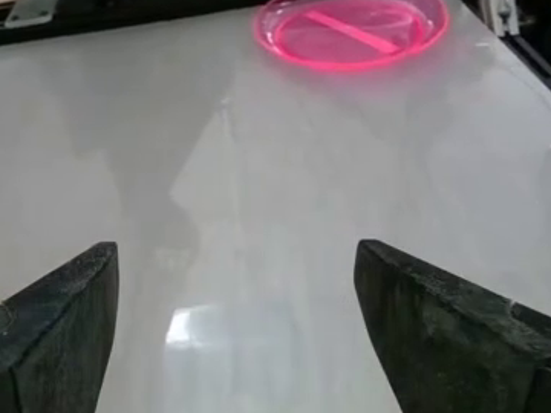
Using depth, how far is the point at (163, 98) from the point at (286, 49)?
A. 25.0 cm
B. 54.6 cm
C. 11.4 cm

C

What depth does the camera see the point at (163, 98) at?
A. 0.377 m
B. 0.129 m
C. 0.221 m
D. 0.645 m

A

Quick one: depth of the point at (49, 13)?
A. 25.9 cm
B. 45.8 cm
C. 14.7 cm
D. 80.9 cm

B

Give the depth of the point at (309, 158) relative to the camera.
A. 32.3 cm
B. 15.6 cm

A

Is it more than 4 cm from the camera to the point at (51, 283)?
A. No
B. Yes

B

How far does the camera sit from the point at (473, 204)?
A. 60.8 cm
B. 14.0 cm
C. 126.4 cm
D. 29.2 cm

D

